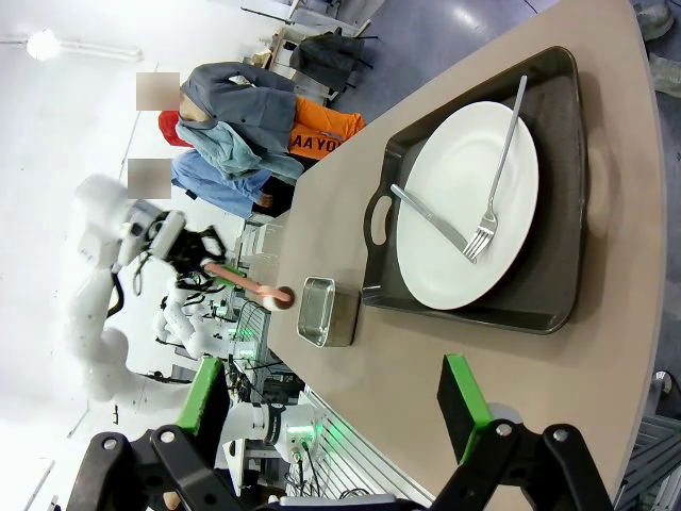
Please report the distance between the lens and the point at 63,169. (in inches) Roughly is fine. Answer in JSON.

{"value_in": 145}

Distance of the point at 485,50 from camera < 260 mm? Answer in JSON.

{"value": false}

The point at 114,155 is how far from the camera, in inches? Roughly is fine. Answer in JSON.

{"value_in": 157}

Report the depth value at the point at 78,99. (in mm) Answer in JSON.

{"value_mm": 3600}

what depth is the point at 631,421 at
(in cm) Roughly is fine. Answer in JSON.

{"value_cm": 21}

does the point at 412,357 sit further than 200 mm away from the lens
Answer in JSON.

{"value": true}

